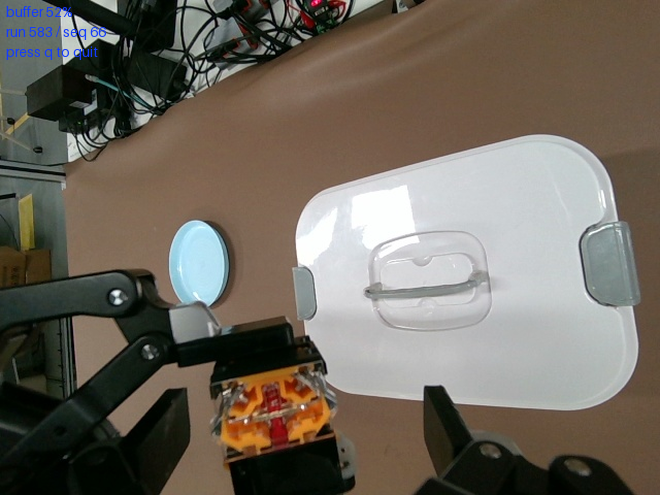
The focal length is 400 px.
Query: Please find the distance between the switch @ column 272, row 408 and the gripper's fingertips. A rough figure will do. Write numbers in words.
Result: two inches
